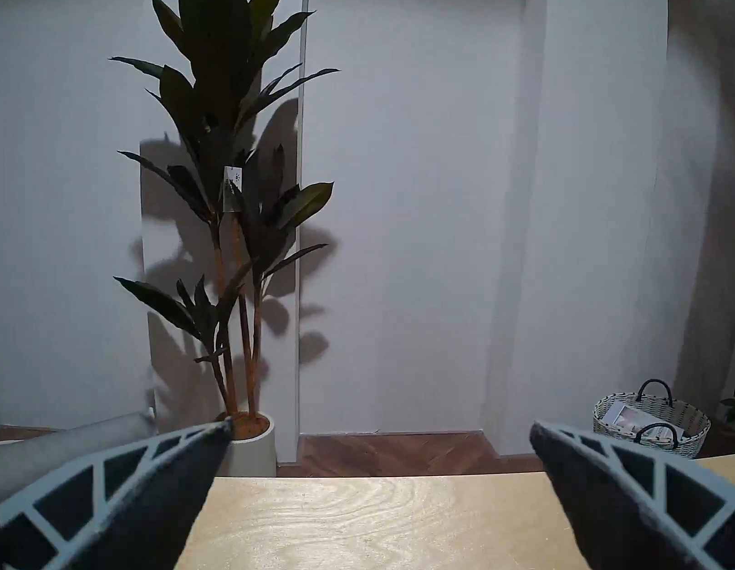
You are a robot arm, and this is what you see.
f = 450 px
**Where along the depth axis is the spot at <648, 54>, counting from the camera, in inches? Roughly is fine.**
That's 57 inches.

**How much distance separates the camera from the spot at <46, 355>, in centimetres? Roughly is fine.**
Roughly 163 centimetres from the viewpoint.

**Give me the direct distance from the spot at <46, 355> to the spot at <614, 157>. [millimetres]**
roughly 2265 millimetres

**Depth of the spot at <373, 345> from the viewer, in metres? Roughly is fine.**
I'd say 1.77 metres.

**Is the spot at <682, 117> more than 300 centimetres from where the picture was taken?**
no

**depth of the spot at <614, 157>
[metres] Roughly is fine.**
I'd say 1.51 metres.

